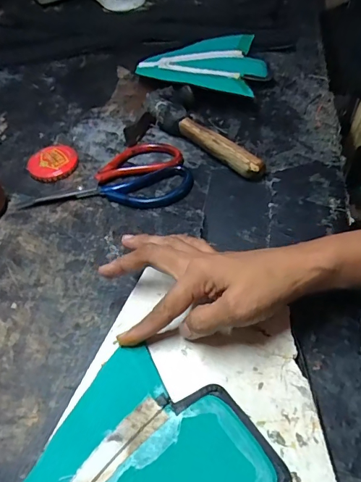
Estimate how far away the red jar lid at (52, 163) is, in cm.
50.2
